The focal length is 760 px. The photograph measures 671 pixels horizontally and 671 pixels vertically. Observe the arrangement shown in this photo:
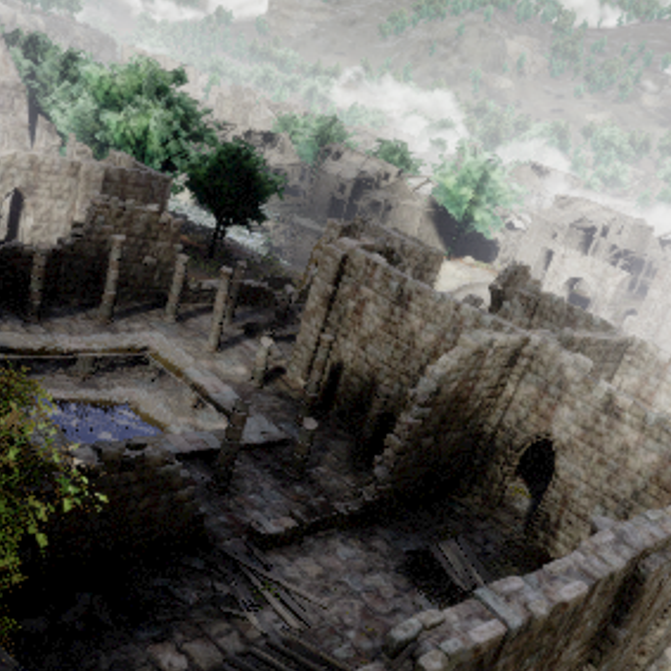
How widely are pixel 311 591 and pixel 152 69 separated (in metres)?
59.2

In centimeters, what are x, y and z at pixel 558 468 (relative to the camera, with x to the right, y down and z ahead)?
(806, 491, 2661)

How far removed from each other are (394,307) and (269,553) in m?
13.4

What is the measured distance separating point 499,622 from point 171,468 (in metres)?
10.2

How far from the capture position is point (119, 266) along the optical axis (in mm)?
35370

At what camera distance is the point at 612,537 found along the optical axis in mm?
13967

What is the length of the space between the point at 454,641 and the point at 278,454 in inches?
765

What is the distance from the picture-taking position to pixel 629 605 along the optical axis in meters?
14.2

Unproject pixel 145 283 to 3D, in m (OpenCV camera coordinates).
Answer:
(-9.56, -2.28, 39.89)

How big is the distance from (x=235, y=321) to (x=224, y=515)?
19.8m

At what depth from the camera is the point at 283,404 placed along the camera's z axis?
3322cm

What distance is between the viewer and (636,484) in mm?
24607

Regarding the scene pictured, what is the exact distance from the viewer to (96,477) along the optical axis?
662 inches

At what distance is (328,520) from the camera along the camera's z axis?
2423 cm

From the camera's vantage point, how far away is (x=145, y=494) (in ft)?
59.6

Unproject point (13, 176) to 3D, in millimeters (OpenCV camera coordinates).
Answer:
(-18185, -8496, 45835)

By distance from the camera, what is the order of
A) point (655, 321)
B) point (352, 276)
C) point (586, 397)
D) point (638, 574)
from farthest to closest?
1. point (655, 321)
2. point (352, 276)
3. point (586, 397)
4. point (638, 574)

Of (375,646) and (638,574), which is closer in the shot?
(638,574)

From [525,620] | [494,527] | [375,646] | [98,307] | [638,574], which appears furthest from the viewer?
[98,307]

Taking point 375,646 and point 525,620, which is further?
point 375,646

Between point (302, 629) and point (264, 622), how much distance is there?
104 centimetres

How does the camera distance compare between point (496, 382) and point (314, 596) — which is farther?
point (496, 382)

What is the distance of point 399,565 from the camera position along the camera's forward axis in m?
23.6
